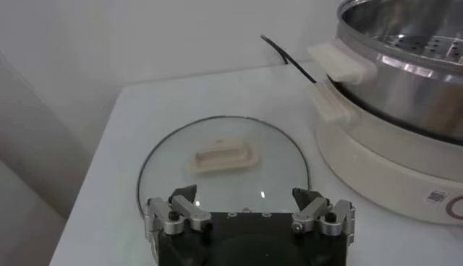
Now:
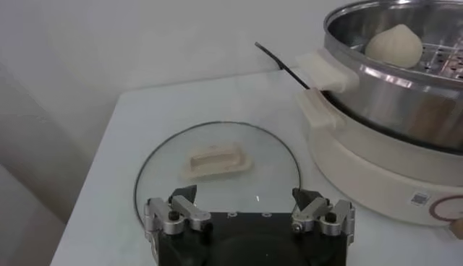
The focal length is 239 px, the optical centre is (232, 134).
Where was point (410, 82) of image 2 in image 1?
[431, 71]
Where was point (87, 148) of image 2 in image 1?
[89, 143]
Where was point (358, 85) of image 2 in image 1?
[375, 76]
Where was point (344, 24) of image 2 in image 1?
[360, 14]
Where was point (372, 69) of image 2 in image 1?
[391, 58]
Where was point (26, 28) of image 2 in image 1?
[26, 18]
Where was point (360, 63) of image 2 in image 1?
[377, 52]
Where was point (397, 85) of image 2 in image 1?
[417, 75]
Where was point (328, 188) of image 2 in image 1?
[337, 184]
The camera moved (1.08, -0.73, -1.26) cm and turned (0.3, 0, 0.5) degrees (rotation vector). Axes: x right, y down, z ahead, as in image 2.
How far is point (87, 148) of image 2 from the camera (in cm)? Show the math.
In image 1: (89, 143)
Lens distortion: small
Without the rotation = (89, 143) rotated by (-0.3, 0, -0.5) degrees = (89, 146)
Shift in x = 89 − 87 = 2 px, too small to triangulate
Depth ≈ 71.6 cm
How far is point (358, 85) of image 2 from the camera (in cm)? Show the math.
In image 1: (375, 76)
Lens distortion: small
Without the rotation = (375, 76) rotated by (-0.3, 0, -0.5) degrees = (374, 76)
Shift in x = 374 − 358 = 16 px
Pixels from centre = 374 − 232 = 142 px
Depth = (focal length × move right − pixels from centre × move ahead) ÷ shift = (239 × 1.08 − 142 × (-1.26)) ÷ 16 = (258.12 − (-178.92)) ÷ 16 = 437.04 ÷ 16 = 27.3 cm
